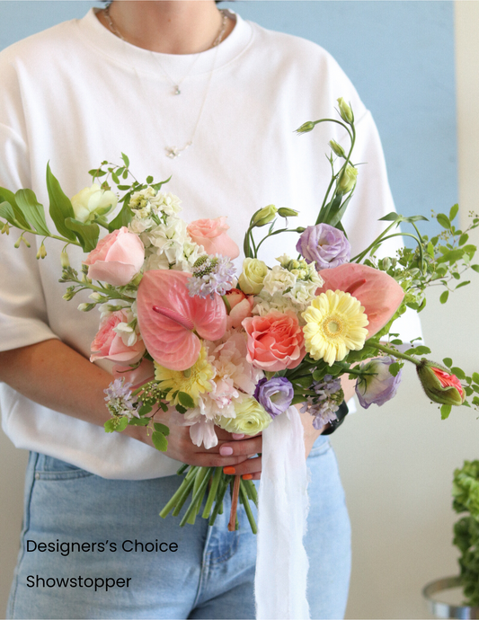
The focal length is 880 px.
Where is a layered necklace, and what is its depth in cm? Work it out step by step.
Position in the image: (177, 84)
Edges: (109, 4), (191, 143)
Size in the image = sqrt((191 - 109)**2 + (143 - 4)**2) = 161 px
True size ~ 20.3 cm
Distance = focal length * true size / size in the image = 880 * 20.3 / 161 = 111.0 cm
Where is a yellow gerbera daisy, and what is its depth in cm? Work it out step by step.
Position in the image: (334, 326)
Edges: (323, 359), (345, 293)
Size in the image = sqrt((345 - 323)**2 + (359 - 293)**2) = 70 px
True size ~ 6.3 cm
Distance = focal length * true size / size in the image = 880 * 6.3 / 70 = 79.2 cm
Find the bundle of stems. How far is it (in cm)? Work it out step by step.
Position in the image: (213, 494)
Edges: (174, 493), (257, 499)
Size in the image = sqrt((257 - 174)**2 + (499 - 493)**2) = 83 px
True size ~ 9.4 cm
Distance = focal length * true size / size in the image = 880 * 9.4 / 83 = 99.7 cm
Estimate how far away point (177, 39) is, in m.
1.153
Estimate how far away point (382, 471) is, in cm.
146.5
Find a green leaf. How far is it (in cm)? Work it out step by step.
Position in the image: (59, 206)
Edges: (47, 163), (70, 240)
Size in the image = sqrt((70 - 47)**2 + (240 - 163)**2) = 80 px
True size ~ 7.6 cm
Distance = focal length * true size / size in the image = 880 * 7.6 / 80 = 83.6 cm
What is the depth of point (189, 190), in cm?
109.2
